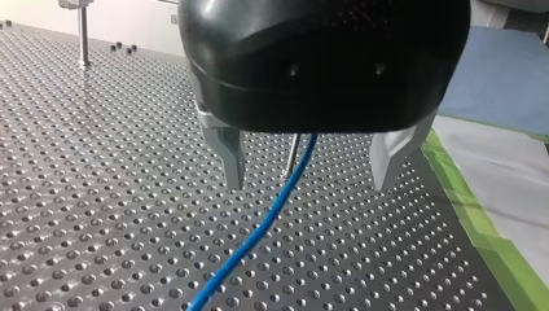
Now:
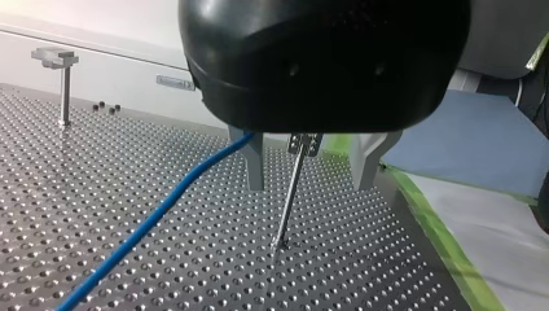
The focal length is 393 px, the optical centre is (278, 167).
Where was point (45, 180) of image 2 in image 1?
[71, 116]
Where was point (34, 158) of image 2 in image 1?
[59, 96]
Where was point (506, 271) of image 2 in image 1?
[508, 203]
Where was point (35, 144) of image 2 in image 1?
[59, 83]
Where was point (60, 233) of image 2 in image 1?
[87, 163]
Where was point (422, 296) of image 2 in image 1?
[421, 222]
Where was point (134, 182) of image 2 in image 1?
[152, 118]
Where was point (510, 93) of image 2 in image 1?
[539, 30]
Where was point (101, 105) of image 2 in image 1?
[118, 46]
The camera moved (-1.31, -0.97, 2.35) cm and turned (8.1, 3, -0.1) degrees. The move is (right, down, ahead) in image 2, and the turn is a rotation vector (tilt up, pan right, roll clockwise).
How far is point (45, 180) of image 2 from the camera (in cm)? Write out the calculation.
Same point in image 1: (71, 116)
Lens distortion: small
Without the rotation = (71, 116) rotated by (-8.1, -3, 0.1) degrees = (46, 171)
Shift in y = 171 - 180 = -9 px, too small to triangulate
Depth ≈ 44.1 cm
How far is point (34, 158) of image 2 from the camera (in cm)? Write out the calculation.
Same point in image 1: (59, 96)
Lens distortion: small
Without the rotation = (59, 96) rotated by (-8.1, -3, 0.1) degrees = (35, 151)
Shift in y = 151 - 158 = -7 px, too small to triangulate
Depth ≈ 48.7 cm
